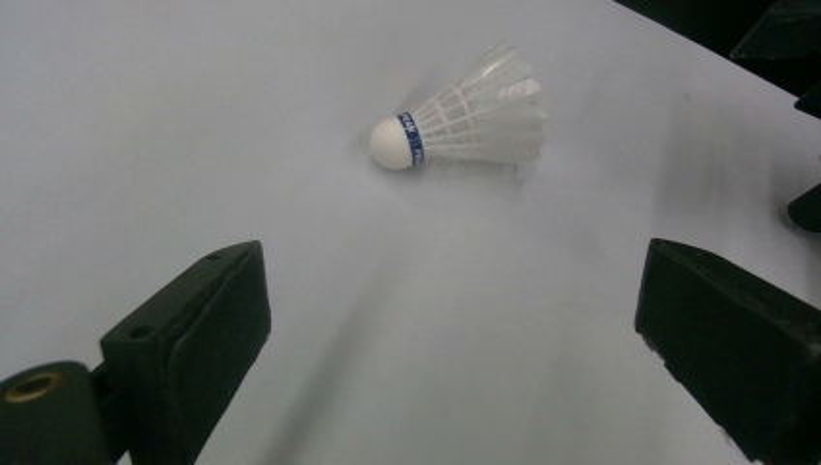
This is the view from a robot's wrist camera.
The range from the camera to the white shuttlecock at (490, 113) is 19.7 cm.
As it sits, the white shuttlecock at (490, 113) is 5.3 cm tall.
